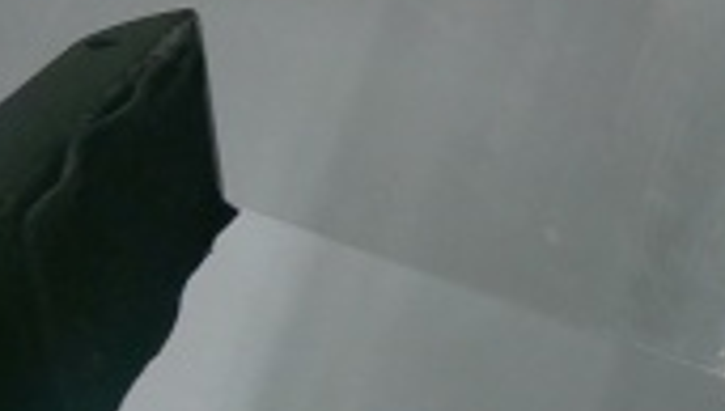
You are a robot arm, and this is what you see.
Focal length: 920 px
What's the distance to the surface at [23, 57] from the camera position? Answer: roughly 21.6 cm
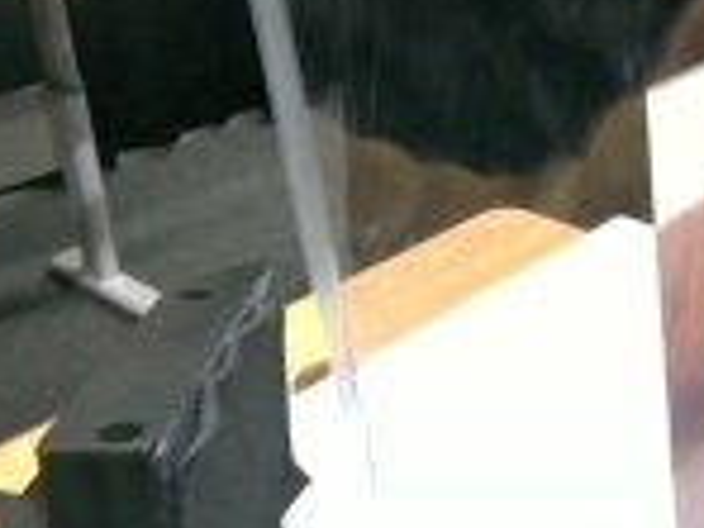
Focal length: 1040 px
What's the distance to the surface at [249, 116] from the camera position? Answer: roughly 283.3 cm
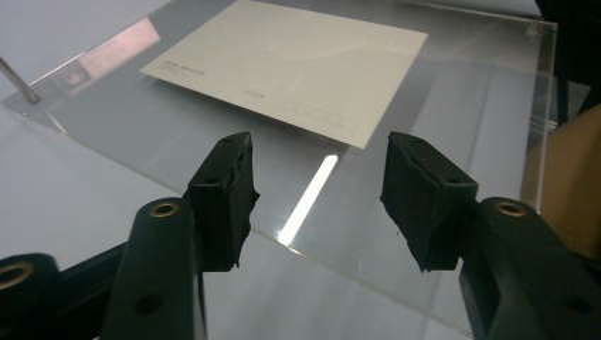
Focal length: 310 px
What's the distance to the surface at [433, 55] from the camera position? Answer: roughly 29.4 cm
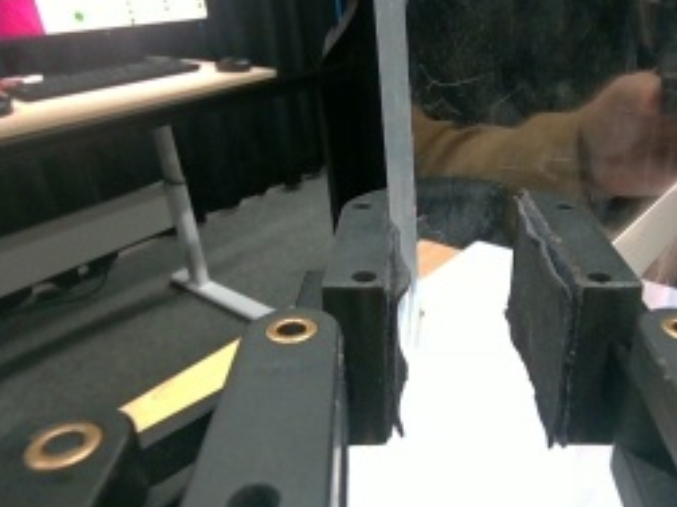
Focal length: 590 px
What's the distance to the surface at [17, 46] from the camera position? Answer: roughly 155.2 cm
